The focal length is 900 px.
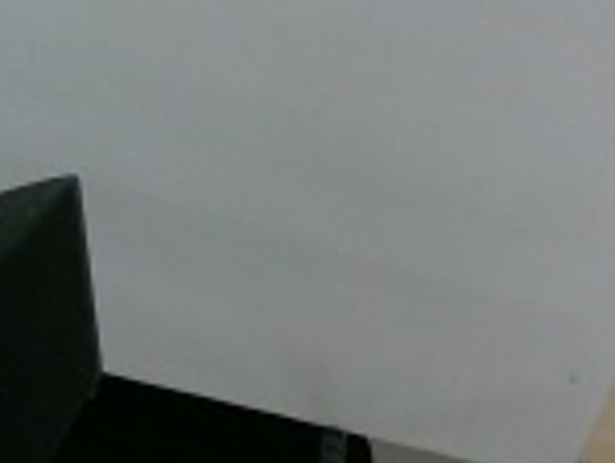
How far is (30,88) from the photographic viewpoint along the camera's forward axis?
0.34 metres

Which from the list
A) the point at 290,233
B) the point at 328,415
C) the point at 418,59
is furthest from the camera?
the point at 328,415

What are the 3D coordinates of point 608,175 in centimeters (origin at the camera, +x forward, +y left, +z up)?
(35.5, -12.4, 2.3)

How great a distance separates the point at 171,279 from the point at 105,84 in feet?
0.27

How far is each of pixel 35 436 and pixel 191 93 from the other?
266mm

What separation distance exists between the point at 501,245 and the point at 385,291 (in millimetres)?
51

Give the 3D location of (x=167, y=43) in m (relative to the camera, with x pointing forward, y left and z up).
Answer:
(0.337, 0.051, 0.070)

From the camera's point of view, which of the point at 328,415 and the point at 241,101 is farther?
the point at 328,415

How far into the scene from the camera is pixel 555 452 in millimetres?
404

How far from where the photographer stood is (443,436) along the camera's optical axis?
400mm

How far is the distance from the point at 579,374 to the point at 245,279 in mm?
151

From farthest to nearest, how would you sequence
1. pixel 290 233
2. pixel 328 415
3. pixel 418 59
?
pixel 328 415
pixel 290 233
pixel 418 59

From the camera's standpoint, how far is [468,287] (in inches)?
14.68

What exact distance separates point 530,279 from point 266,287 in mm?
110

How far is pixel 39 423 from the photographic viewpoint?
0.09 meters

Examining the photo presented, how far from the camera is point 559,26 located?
0.33 meters

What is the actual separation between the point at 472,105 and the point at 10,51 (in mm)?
173

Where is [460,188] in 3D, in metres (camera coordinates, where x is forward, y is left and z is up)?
(0.357, -0.062, 0.018)

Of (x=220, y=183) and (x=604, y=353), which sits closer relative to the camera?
(x=220, y=183)

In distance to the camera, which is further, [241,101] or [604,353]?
[604,353]

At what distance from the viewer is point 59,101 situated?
34.5 centimetres

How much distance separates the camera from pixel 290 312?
0.38 meters

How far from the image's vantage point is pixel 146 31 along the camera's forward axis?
336mm
